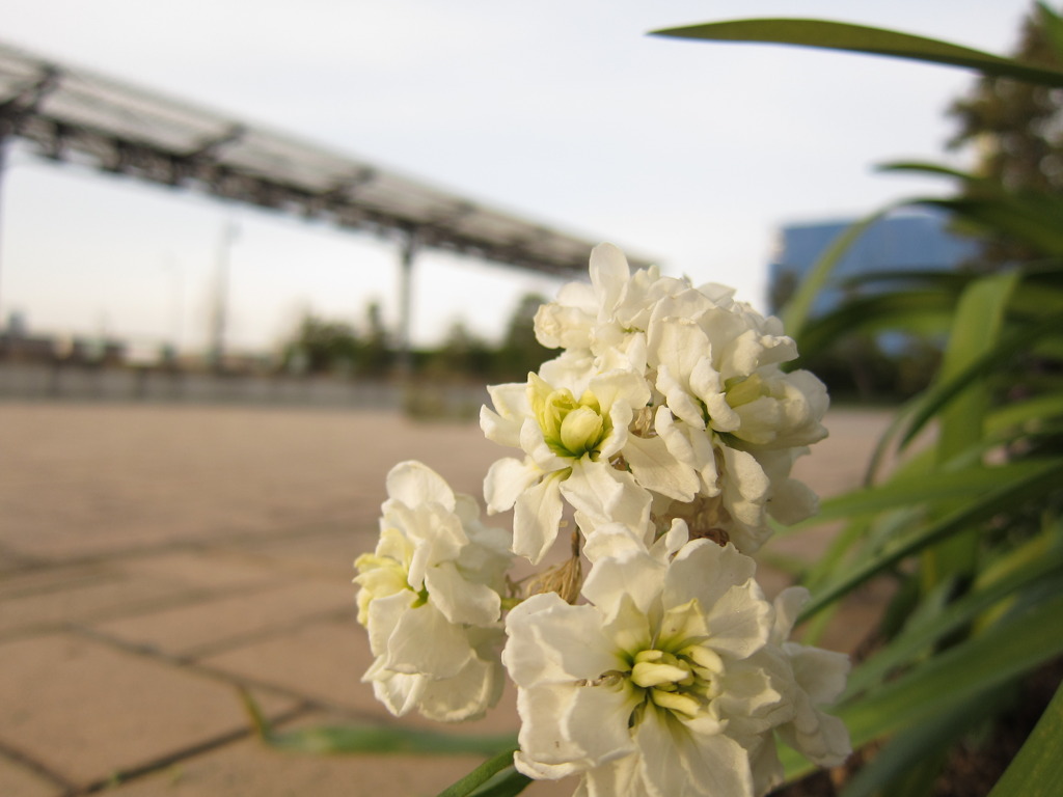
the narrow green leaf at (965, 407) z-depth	35.8 centimetres
